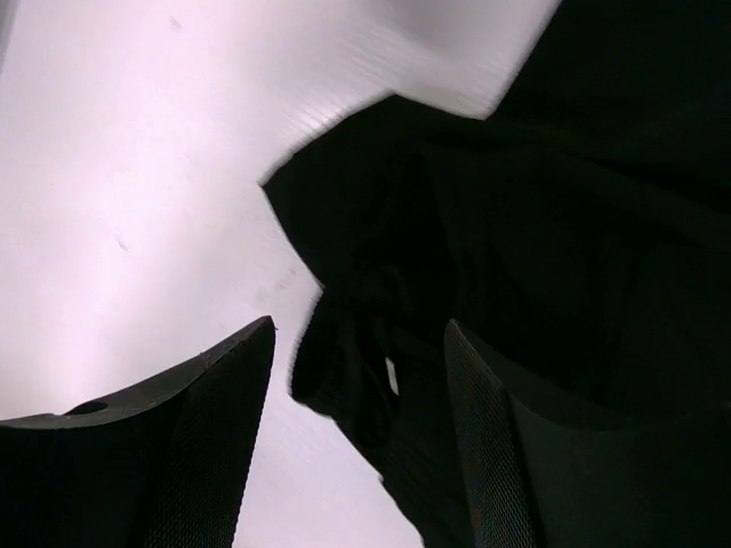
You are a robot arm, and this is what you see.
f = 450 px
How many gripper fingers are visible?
Two gripper fingers are visible.

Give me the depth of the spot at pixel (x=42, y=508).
It's 0.051 m away.

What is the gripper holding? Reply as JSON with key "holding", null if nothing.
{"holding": null}

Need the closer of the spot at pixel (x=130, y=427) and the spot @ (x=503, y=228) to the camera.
the spot at pixel (x=130, y=427)

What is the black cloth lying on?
The black cloth is lying on a pale, whitish surface.

